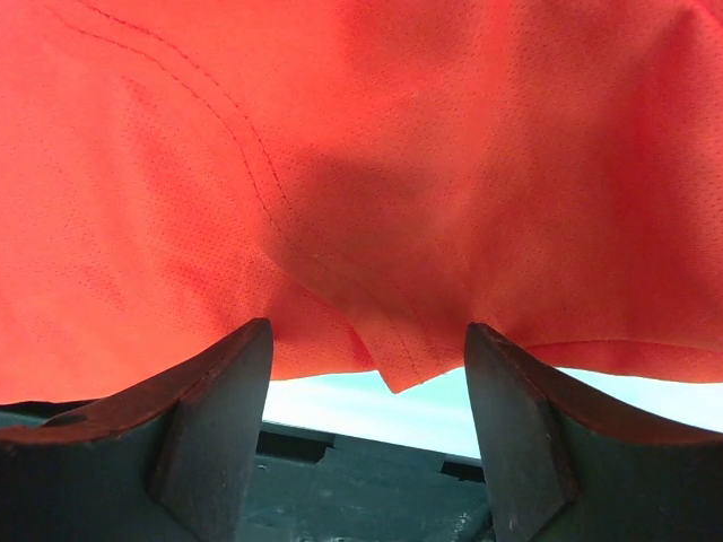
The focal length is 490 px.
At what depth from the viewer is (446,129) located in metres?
0.116

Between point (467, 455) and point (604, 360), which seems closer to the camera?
point (604, 360)

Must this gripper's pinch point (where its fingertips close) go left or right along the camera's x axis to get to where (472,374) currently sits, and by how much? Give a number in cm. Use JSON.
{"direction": "right", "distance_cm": 3.0}

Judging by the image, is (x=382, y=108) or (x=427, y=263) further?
(x=427, y=263)

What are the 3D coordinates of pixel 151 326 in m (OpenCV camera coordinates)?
(-0.065, 0.017, 0.154)

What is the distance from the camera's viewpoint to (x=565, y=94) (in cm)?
11.0

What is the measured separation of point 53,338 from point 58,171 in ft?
0.201

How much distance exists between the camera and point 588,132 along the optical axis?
11.4 centimetres

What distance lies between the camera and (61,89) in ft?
0.391

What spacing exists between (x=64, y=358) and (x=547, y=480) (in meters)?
0.157

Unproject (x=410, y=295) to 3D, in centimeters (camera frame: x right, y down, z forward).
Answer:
(1.5, 0.7, 14.6)

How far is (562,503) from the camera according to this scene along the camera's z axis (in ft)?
0.239

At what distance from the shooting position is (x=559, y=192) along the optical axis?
12.4 centimetres

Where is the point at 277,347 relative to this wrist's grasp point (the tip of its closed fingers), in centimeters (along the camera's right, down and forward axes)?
(-2.8, 0.6, 0.5)

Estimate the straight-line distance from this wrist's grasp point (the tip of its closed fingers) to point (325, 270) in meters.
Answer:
0.023

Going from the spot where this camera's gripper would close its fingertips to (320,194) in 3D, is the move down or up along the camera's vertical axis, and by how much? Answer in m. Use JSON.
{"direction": "up", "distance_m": 0.038}

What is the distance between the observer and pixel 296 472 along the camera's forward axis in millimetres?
227

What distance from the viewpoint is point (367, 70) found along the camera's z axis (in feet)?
0.361

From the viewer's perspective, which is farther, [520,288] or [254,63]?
[520,288]

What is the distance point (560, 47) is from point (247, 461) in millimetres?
121

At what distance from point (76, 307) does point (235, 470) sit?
0.264 feet

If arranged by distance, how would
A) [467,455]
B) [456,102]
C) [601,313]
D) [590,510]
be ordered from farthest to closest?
1. [467,455]
2. [601,313]
3. [456,102]
4. [590,510]

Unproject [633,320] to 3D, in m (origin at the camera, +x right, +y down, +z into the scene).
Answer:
(0.075, 0.013, 0.132)

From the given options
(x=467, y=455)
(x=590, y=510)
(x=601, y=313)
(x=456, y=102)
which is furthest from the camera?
(x=467, y=455)

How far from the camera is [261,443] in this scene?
215 millimetres

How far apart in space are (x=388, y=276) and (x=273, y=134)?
1.98 inches

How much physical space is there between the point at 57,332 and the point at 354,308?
98 mm
